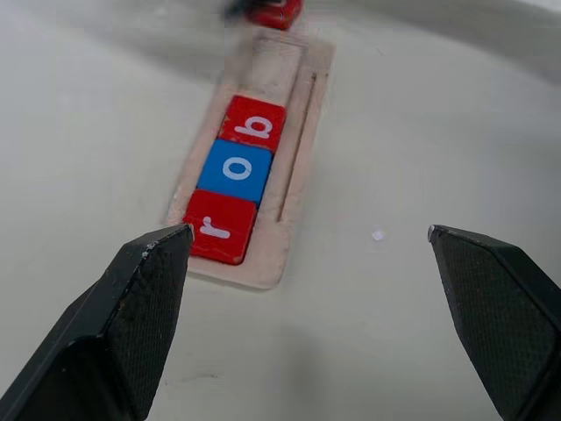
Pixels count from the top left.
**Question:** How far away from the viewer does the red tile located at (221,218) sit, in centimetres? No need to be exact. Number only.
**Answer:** 16

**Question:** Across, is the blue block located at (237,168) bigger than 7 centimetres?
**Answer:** No.

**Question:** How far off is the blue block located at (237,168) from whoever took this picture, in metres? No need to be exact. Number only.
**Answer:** 0.18

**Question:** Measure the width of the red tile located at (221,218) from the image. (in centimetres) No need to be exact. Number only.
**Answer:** 3

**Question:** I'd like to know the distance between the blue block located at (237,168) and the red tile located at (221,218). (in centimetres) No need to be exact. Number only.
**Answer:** 3

